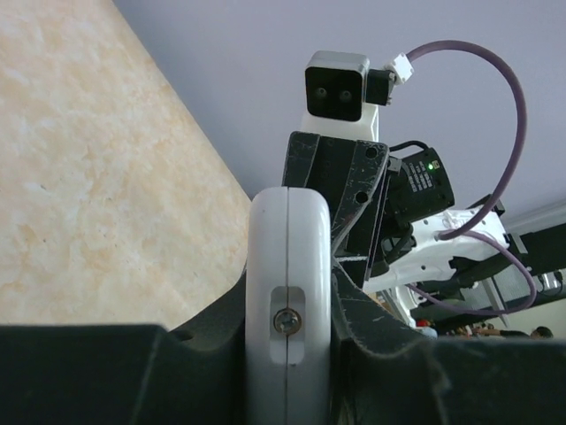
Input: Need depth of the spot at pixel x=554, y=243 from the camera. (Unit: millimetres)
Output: 883
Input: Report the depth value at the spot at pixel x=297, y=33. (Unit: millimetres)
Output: 696
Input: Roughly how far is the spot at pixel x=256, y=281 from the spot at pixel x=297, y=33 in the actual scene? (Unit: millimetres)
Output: 705
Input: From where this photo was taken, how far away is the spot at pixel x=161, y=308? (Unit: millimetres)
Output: 486
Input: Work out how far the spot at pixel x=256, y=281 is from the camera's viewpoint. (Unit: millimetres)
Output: 82
